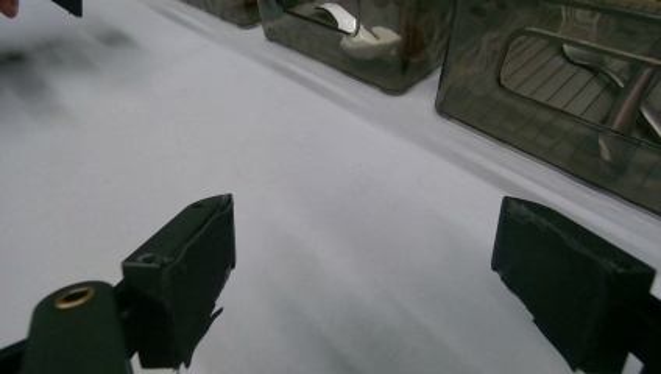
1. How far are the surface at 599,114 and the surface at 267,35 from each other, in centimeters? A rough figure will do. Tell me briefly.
25 cm
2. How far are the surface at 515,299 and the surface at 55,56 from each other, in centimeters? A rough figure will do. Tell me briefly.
40 cm
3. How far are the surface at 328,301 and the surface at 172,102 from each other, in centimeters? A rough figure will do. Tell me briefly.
19 cm
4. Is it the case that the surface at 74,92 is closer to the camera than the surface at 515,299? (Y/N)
N
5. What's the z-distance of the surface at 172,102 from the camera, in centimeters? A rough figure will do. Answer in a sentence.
The depth is 24 cm.
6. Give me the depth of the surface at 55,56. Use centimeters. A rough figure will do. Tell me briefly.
30 cm or so.
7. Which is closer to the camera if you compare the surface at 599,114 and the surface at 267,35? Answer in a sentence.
The surface at 599,114 is the nearer one.
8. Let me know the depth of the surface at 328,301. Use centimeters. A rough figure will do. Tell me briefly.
13 cm from the camera.
